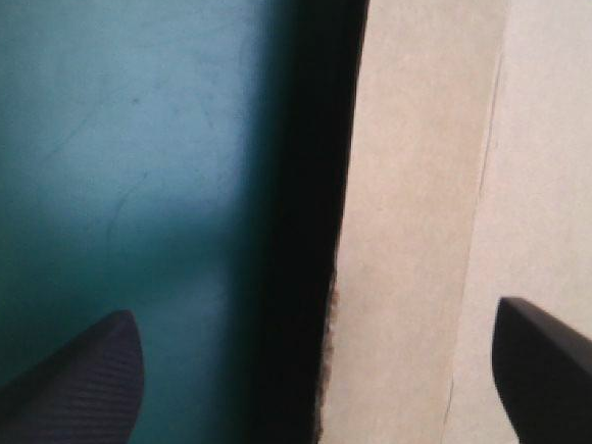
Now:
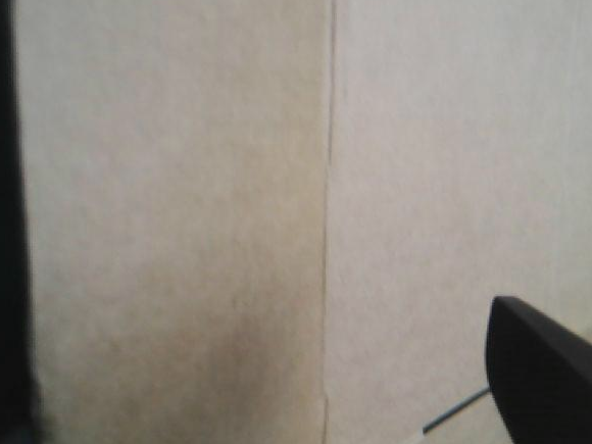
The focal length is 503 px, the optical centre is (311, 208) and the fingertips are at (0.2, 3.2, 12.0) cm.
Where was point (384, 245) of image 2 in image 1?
[509, 268]
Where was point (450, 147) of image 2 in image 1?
[565, 202]
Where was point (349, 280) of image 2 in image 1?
[481, 290]
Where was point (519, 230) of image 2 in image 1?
out of view
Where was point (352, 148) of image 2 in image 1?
[493, 188]
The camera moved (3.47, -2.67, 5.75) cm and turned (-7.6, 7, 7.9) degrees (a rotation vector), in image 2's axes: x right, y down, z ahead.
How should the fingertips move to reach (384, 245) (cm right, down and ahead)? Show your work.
In image 1: (509, 268)
Lens distortion: small
With the camera's turn undone = (509, 268) rotated by (7.6, -7, -7.9) degrees = (442, 178)
Parallax in y = 178 - 245 = -67 px
Pixels from centre = 178 - 208 = -30 px
Depth = (focal length × move down - pixels from centre × move ahead) / parallax = (503 × (-2.67) - (-30) × 5.75) / (-67) = (-1343.01 - (-172.5)) / (-67) = -1170.51 / (-67) = 17.5 cm
Right of the camera = (x - centre x) × depth / focal length = (384 - 311) × 17.5 / 503 = 2.5 cm
Down from the camera = (y - centre y) × depth / focal length = (245 - 208) × 17.5 / 503 = 1.3 cm
From the fingertips = (right, down, depth) - fingertips = (2.5, 1.3, 17.5) - (0.2, 3.2, 12.0) = (2.3, -1.9, 5.5) cm
Is that point where the fingertips would close? no
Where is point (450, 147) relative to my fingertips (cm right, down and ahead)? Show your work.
In image 1: (565, 202)
Lens distortion: small
With the camera's turn undone = (565, 202) rotated by (7.6, -7, -7.9) degrees = (488, 107)
Parallax in y = 107 - 147 = -40 px
Pixels from centre = 107 - 208 = -101 px
Depth = (focal length × move down - pixels from centre × move ahead) / parallax = (503 × (-2.67) - (-101) × 5.75) / (-40) = (-1343.01 - (-580.75)) / (-40) = -762.26 / (-40) = 19.1 cm
Right of the camera = (x - centre x) × depth / focal length = (450 - 311) × 19.1 / 503 = 5.3 cm
Down from the camera = (y - centre y) × depth / focal length = (147 - 208) × 19.1 / 503 = -2.3 cm
From the fingertips = (right, down, depth) - fingertips = (5.3, -2.3, 19.1) - (0.2, 3.2, 12.0) = (5.1, -5.5, 7.1) cm
Is that point where the fingertips would close? no
